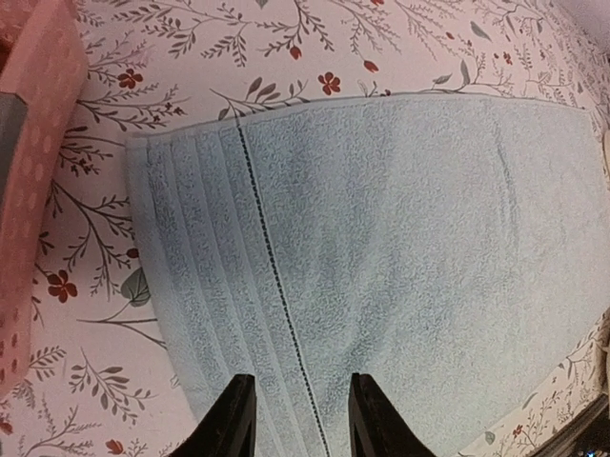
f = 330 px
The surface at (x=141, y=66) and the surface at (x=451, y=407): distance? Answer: Best guess: 336 millimeters.
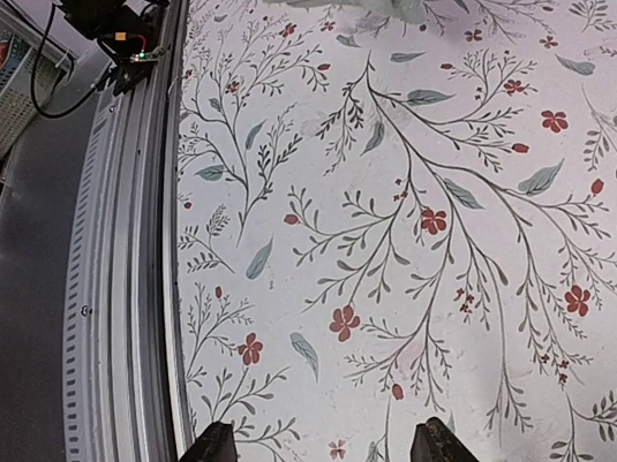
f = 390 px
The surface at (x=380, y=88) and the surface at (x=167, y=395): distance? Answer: Best guess: 269 millimeters.
